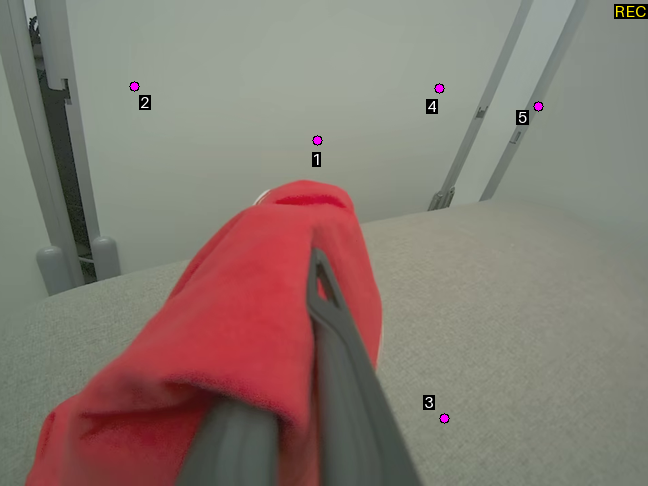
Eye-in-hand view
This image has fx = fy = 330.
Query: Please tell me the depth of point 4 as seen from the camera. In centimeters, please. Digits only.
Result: 86.8
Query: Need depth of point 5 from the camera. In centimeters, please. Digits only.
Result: 88.4
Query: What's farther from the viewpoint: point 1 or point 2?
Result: point 1
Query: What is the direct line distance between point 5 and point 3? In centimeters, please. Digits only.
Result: 91.5
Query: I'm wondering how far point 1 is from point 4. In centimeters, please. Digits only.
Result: 39.1
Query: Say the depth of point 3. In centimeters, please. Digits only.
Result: 28.0
